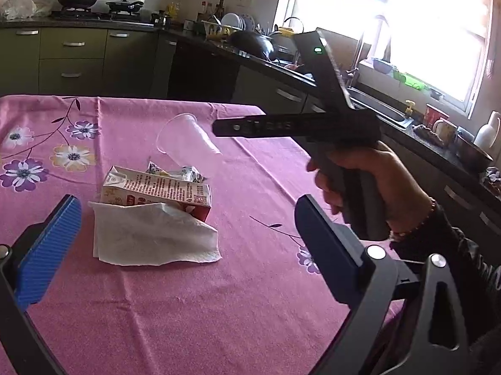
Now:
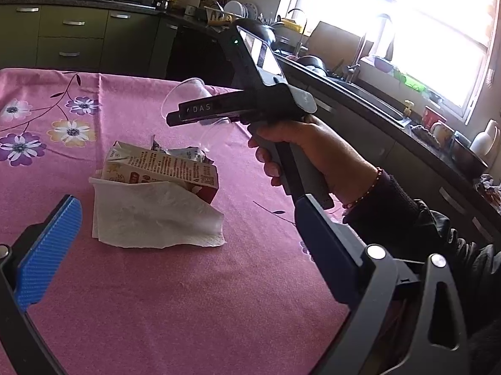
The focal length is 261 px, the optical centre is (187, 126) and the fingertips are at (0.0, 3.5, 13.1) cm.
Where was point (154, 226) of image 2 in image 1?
[151, 244]
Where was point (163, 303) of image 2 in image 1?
[160, 316]
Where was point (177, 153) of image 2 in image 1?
[172, 174]
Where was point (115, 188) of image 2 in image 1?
[113, 211]
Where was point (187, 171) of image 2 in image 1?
[180, 191]
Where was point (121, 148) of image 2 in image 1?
[118, 173]
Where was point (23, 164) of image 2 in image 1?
[27, 189]
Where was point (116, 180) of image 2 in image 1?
[114, 203]
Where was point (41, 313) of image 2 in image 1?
[46, 326]
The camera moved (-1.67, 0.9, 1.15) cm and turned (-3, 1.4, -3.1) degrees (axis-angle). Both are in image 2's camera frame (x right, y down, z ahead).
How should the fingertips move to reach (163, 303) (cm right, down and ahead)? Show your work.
Match in image 1: (160, 316)
Lens distortion: too large to triangulate
Depth ≈ 17.3 cm
Right of the camera ≈ -1.9 cm
Down from the camera ≈ 14.2 cm
Offset = (right, down, depth) - fingertips = (-1.9, 14.2, 17.3) - (0.0, 3.5, 13.1) = (-1.9, 10.7, 4.2) cm
Between the fingers? no
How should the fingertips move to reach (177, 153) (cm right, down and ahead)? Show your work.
Match in image 1: (172, 174)
Lens distortion: small
Corrected for the turn = (172, 174) rotated by (3, -1.4, 3.1) degrees = (164, 159)
Disparity in x = 164 - 177 = -13 px
Pixels from centre = 164 - 187 = -23 px
Depth = (focal length × move right - pixels from centre × move ahead) / disparity = (261 × (-1.67) - (-23) × 1.15) / (-13) = (-435.87 - (-26.45)) / (-13) = -409.42 / (-13) = 31.5 cm
Right of the camera = (x - centre x) × depth / focal length = (177 - 187) × 31.5 / 261 = -1.2 cm
Down from the camera = (y - centre y) × depth / focal length = (153 - 126) × 31.5 / 261 = 3.3 cm
Offset = (right, down, depth) - fingertips = (-1.2, 3.3, 31.5) - (0.0, 3.5, 13.1) = (-1.2, -0.2, 18.4) cm
Between the fingers? no
